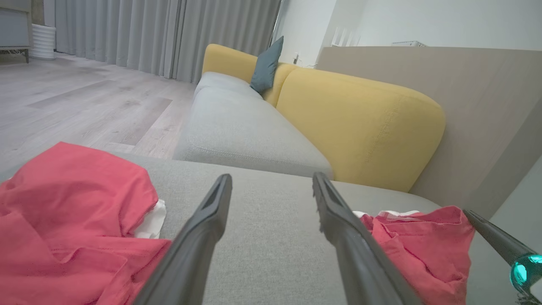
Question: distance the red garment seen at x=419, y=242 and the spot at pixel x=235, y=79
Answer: Measured point to point, the red garment seen at x=419, y=242 and the spot at pixel x=235, y=79 are 243.0 cm apart.

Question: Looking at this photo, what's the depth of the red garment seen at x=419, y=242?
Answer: From where the picture was taken, the red garment seen at x=419, y=242 is about 27.6 cm away.

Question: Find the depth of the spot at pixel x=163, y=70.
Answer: The camera's distance to the spot at pixel x=163, y=70 comes out to 327.1 cm.

